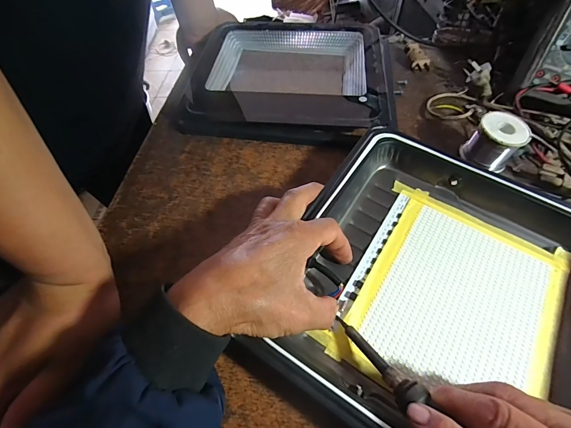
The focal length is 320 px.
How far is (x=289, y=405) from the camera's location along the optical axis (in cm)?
23.8

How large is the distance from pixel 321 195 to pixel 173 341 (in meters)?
0.180

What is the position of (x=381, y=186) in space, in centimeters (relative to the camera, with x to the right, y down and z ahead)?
(10.5, -3.0, 34.8)

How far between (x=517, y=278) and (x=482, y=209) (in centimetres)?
7.5

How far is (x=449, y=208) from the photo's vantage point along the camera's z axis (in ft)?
1.097

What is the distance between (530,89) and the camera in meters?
0.401

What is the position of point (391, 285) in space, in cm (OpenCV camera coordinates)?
(9.5, 6.3, 28.5)

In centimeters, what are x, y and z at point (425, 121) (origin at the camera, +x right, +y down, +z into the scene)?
(18.7, -12.3, 42.5)

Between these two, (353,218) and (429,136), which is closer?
(353,218)

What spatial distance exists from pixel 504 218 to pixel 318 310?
230 mm

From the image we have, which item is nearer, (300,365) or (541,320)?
(300,365)

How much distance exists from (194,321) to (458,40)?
1.918 ft

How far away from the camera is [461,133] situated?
41.6cm

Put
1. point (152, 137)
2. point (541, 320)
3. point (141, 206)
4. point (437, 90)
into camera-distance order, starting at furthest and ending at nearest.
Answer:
point (437, 90) → point (152, 137) → point (141, 206) → point (541, 320)

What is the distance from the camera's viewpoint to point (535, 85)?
406mm

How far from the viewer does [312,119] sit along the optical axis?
0.400 meters

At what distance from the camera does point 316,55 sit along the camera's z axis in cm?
52.4

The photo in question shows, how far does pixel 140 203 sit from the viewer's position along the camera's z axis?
1.130 ft

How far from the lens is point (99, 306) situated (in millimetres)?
243

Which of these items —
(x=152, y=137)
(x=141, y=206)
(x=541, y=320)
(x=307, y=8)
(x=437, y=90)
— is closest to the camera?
(x=541, y=320)

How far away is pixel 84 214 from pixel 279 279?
162 mm

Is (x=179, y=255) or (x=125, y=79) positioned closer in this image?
(x=179, y=255)

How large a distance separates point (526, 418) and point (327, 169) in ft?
0.883
